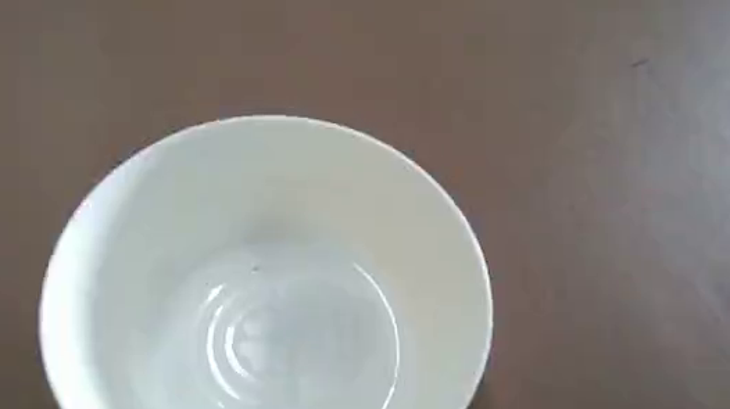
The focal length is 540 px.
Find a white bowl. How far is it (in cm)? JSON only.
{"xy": [267, 322], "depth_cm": 18.3}
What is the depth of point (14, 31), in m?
0.253
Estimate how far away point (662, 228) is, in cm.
21.4
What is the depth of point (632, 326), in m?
0.195
